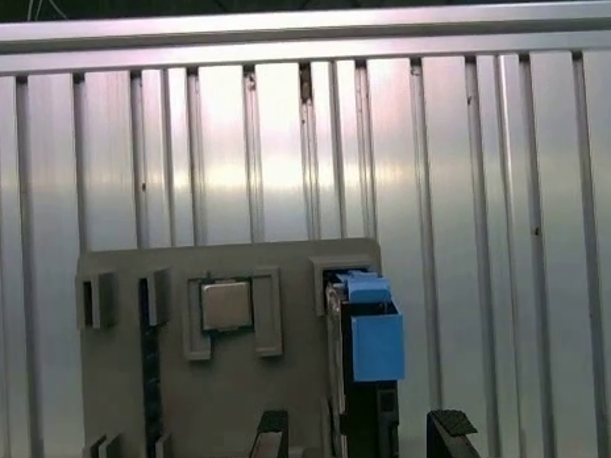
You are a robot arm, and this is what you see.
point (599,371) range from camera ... 14.4 inches
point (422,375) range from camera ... 14.3 inches
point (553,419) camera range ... 14.3 inches
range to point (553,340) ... 14.4 inches
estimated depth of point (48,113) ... 14.6 inches
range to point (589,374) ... 14.3 inches
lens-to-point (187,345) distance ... 13.7 inches
